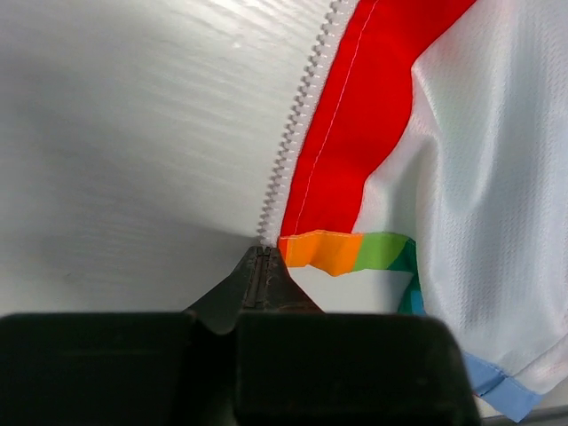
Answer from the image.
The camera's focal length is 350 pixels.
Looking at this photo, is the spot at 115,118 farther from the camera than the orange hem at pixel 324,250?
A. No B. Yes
A
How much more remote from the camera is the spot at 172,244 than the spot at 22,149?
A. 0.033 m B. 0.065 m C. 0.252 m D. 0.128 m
A
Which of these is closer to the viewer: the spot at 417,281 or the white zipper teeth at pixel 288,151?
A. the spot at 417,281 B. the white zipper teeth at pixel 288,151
B
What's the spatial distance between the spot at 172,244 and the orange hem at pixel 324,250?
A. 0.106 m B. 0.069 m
B
